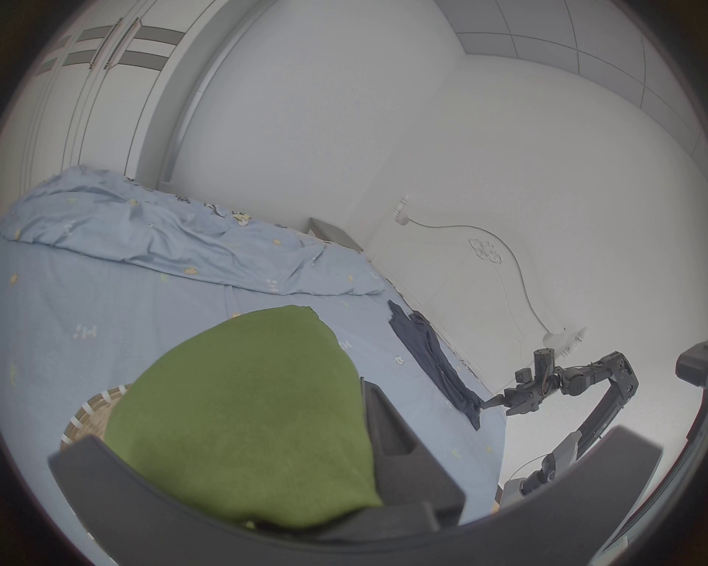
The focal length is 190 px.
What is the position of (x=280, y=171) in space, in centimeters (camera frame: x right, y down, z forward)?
(-54.9, -83.3, 124.1)

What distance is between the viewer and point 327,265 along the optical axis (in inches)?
31.38

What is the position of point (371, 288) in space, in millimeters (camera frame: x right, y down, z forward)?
(87, 27, 938)

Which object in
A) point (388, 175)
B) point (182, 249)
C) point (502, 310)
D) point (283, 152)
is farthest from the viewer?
point (388, 175)

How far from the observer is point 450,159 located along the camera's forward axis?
1144 millimetres

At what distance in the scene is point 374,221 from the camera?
5.276ft

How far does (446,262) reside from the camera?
1.10 m

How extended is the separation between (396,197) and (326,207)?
0.63 m

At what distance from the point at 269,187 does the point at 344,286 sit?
106.0 centimetres

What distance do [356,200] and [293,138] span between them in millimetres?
802

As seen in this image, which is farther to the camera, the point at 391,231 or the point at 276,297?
the point at 391,231

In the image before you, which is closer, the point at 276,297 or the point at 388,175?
the point at 276,297

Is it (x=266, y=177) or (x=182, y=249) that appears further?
(x=266, y=177)

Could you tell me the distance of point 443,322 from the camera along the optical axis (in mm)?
1076

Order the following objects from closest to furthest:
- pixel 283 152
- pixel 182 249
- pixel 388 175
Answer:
1. pixel 182 249
2. pixel 283 152
3. pixel 388 175

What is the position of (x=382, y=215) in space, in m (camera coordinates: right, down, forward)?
(0.236, -0.567, 1.528)

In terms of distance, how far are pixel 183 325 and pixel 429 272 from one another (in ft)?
3.97

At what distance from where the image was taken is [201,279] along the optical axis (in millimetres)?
410

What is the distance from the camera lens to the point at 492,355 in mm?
858

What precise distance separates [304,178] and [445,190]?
1.06 m

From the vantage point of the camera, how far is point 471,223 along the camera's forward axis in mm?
1017

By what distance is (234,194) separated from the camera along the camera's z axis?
1168mm

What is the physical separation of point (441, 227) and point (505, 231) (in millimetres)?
393
